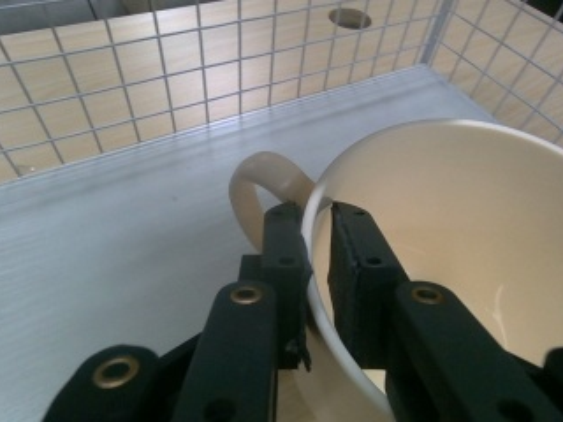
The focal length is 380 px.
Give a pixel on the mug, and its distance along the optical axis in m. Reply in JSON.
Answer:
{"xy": [467, 245], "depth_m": 0.181}

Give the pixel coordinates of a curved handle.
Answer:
[261, 180]

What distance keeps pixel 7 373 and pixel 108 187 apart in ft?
0.368

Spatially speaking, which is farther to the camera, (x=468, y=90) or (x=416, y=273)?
(x=468, y=90)

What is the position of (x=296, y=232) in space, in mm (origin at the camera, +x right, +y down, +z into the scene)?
(4, 5, 94)

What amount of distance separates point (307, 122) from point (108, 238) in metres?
0.163

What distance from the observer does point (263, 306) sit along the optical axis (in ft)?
0.222

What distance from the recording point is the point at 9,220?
0.215 metres

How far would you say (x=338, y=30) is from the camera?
40.7 centimetres

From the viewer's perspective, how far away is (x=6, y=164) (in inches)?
9.95

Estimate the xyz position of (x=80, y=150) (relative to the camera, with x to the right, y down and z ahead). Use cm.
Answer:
(-14.0, -4.2, 26.4)

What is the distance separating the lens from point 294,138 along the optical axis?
10.97 inches

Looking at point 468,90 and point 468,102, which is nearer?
point 468,102

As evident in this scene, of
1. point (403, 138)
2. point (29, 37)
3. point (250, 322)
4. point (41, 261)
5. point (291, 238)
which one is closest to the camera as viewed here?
point (250, 322)

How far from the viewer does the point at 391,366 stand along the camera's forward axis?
75 mm

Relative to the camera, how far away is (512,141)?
14.4cm

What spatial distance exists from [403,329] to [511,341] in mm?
135

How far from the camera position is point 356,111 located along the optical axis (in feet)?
0.996

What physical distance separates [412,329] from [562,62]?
0.481 metres
